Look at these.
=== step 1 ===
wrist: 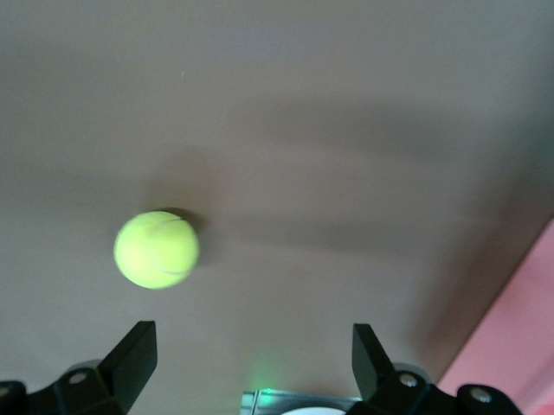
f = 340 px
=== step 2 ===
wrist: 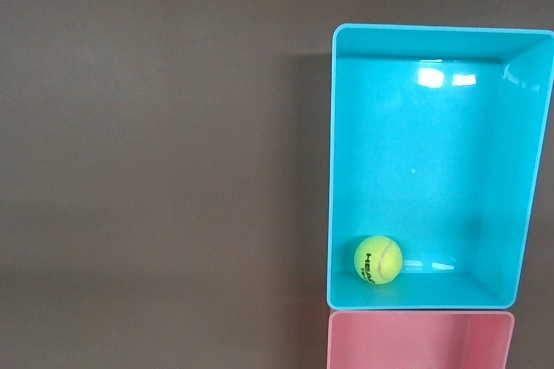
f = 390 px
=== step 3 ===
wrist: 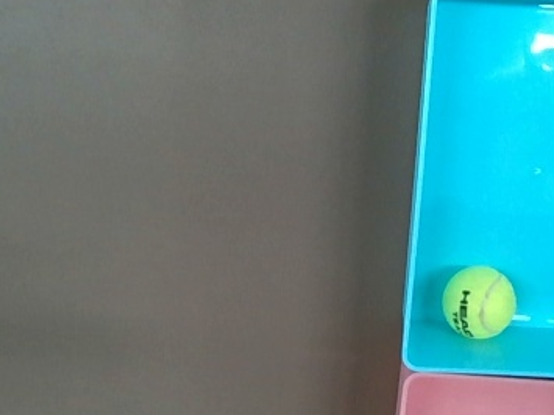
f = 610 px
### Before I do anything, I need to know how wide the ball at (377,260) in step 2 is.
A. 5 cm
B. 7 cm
B

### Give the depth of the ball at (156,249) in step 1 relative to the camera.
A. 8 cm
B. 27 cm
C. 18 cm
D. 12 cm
B

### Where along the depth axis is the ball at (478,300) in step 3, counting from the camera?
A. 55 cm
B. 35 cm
A

